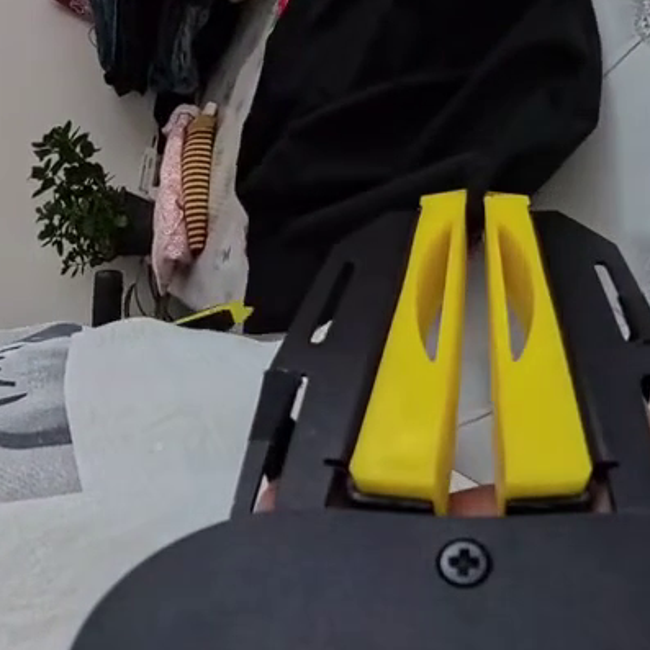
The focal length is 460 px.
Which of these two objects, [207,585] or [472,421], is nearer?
[207,585]

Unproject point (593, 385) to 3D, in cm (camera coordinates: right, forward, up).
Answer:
(4.3, 6.7, -1.2)

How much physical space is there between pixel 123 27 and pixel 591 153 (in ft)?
4.120

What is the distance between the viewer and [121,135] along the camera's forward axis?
76.70 inches

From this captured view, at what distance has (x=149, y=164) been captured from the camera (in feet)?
6.592

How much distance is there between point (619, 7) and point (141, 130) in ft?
7.152

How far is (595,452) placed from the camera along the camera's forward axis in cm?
6.1

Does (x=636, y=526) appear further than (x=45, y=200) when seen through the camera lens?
No

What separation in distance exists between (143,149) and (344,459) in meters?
2.266

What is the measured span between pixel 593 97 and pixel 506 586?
0.923ft

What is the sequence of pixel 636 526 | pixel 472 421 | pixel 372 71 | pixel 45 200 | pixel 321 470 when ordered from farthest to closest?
pixel 45 200
pixel 372 71
pixel 472 421
pixel 321 470
pixel 636 526

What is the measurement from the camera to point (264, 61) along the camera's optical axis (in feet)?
2.485

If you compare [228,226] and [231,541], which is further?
[228,226]

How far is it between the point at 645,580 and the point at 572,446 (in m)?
0.024

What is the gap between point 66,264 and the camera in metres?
1.661

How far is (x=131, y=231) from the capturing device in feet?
5.037

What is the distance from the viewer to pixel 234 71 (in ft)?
3.444

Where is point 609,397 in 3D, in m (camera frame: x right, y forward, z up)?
(0.045, 0.065, -0.014)

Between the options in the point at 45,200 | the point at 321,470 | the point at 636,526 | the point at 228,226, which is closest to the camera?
the point at 636,526

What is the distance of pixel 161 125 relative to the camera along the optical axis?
160.3 centimetres

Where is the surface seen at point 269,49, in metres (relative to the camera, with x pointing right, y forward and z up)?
(-0.124, 0.744, 0.487)

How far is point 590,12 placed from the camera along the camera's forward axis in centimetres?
21.9

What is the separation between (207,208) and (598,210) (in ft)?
3.422
